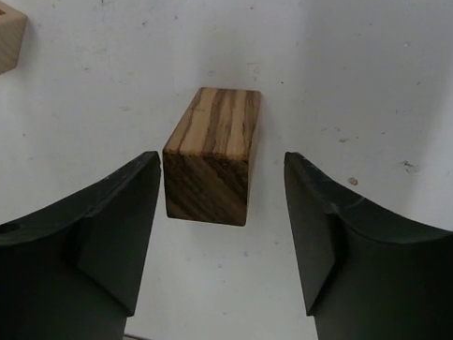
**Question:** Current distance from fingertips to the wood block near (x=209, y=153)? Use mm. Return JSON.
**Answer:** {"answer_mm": 30}

